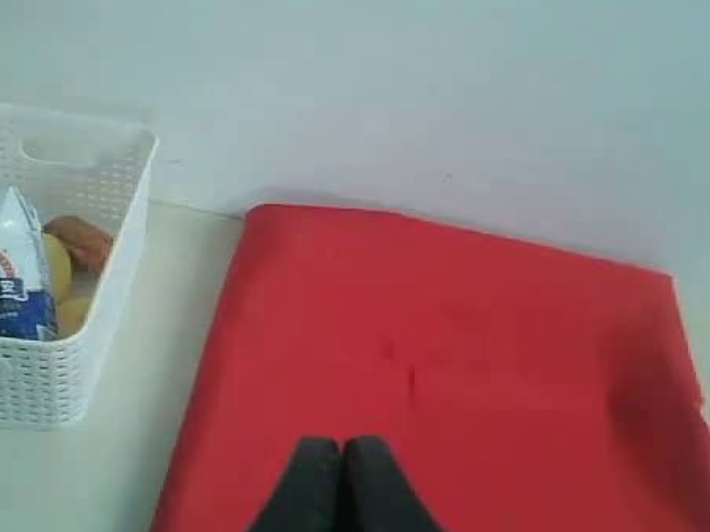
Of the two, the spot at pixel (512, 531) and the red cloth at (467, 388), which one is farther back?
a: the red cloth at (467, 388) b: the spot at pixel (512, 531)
a
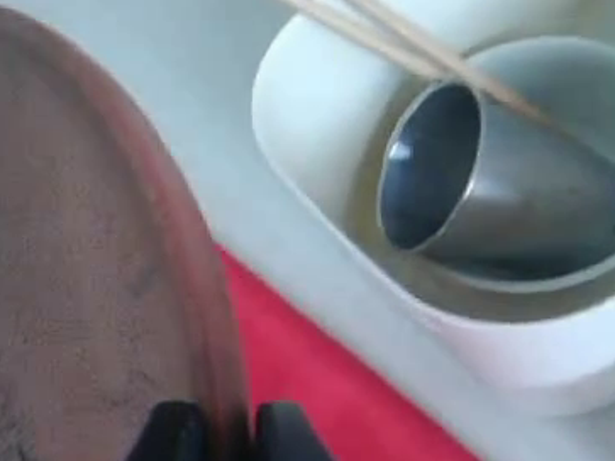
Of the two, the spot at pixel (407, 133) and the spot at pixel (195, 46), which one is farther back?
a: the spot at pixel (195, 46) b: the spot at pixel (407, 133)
a
